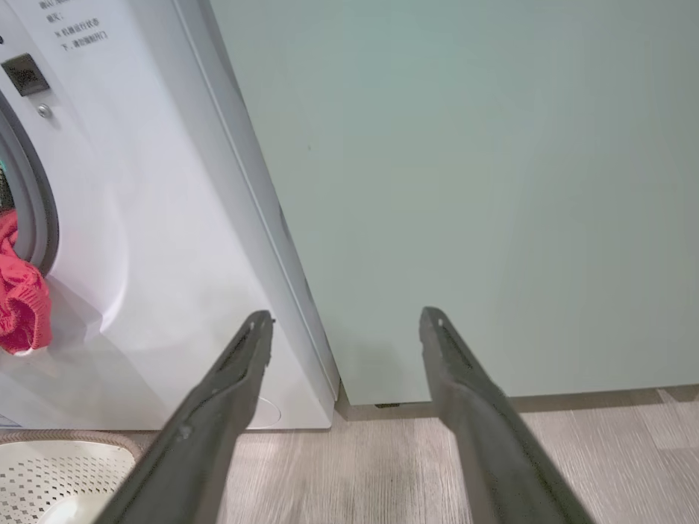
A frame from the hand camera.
Which is the far one, pixel (x=380, y=393) or pixel (x=280, y=35)? Answer: I think pixel (x=380, y=393).
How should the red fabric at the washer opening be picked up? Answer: Pinch a thick fold of the fabric firmly and pull it gently so it doesn't snag on the door rim.
distance from camera to the washing machine seen at (x=163, y=239)? Use centimeters. Roughly is fine. Answer: I'd say 28 centimetres.
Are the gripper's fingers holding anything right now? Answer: No, there is nothing between the gripper's fingers.
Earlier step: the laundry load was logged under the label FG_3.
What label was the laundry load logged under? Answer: FG_3
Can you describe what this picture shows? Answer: A two-fingered gripper points toward a pale green panel, with a white front-loading washing machine with red fabric hanging from its opening on the left, and a white perforated basket on the wood-look floor.
